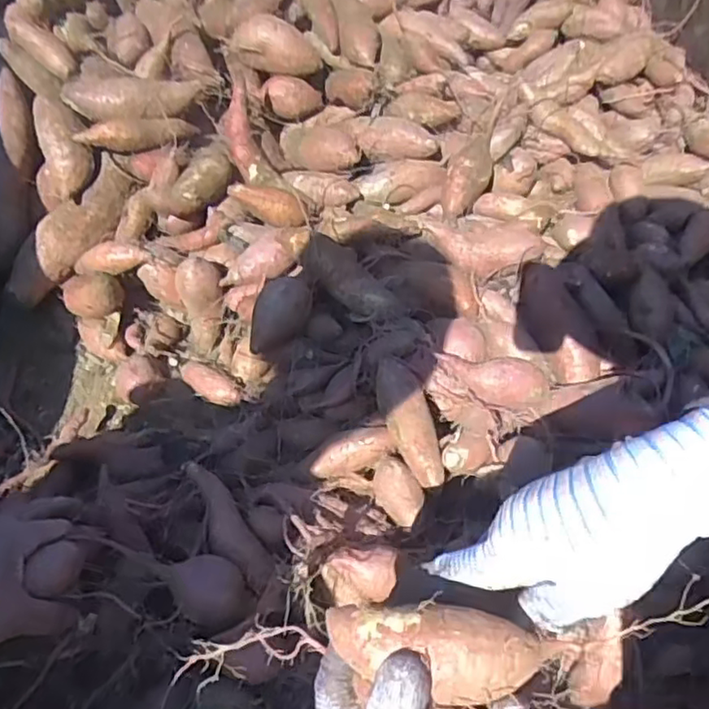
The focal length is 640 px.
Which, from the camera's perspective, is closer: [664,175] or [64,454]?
[64,454]

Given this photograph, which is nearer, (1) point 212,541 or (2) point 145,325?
(1) point 212,541

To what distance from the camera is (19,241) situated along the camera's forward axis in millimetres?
733

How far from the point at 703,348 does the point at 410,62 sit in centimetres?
51.3

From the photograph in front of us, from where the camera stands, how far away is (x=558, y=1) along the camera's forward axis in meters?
1.14

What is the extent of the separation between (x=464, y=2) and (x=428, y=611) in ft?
3.78

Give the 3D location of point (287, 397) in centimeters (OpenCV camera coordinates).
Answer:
(-6.5, 4.3, 62.8)

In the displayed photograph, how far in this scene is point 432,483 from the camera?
52.2 centimetres

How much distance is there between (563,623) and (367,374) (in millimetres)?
349

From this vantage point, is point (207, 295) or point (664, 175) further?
point (664, 175)

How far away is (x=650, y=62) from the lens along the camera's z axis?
0.94 metres

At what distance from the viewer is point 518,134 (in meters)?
0.83

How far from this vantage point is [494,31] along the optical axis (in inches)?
43.96

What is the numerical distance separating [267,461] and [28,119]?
0.46m

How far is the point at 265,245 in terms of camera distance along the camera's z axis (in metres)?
0.70

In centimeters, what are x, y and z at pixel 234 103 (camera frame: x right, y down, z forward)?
(-14.2, -29.7, 78.3)

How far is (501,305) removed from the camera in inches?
26.08

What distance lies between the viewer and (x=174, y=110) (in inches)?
29.82

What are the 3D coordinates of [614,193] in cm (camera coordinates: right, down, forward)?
(33.7, -20.7, 83.5)

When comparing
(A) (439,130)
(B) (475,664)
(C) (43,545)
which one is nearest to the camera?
(B) (475,664)

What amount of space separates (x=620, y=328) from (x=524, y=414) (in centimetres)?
15.0

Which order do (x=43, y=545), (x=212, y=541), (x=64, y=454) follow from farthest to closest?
(x=64, y=454)
(x=212, y=541)
(x=43, y=545)

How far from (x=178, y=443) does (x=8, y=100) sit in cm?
42.0
